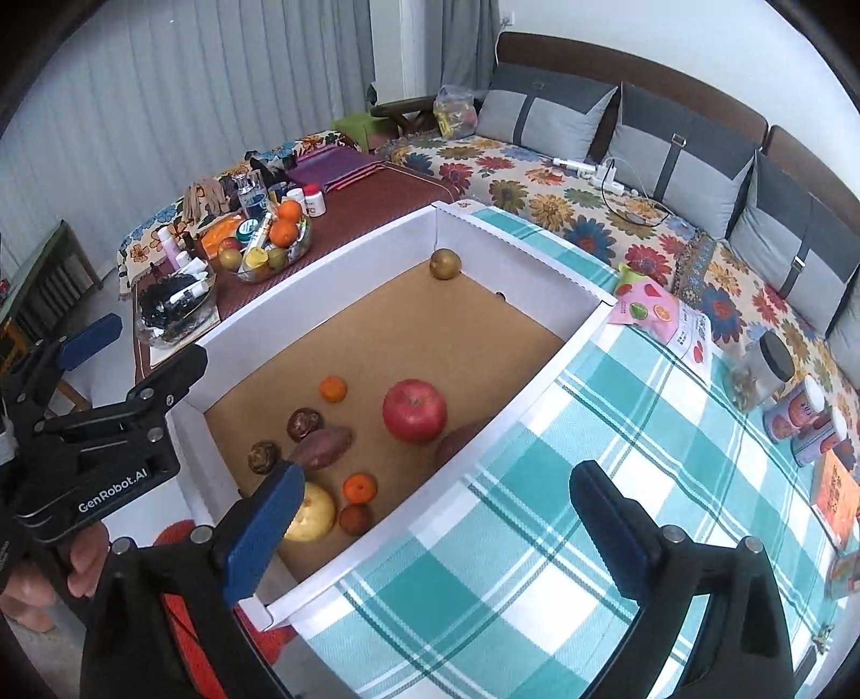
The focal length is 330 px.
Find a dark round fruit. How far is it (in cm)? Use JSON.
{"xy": [302, 421], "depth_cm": 35.2}
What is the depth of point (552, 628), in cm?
24.4
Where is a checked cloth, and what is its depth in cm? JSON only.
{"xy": [497, 596], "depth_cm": 27.0}
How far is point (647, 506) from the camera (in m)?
0.308
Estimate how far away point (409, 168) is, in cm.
108.8
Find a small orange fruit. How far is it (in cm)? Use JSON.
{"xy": [359, 489], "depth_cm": 31.5}
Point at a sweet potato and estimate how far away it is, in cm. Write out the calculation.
Pixel: (323, 445)
Opposite edges: (310, 433), (335, 461)
Apparent size = √((335 − 310)² + (461 − 433)²) = 38 px
Physical size ≈ 3.9 cm
Distance = focal length × physical size / apparent size = 330 × 3.9 / 38 = 33.9 cm
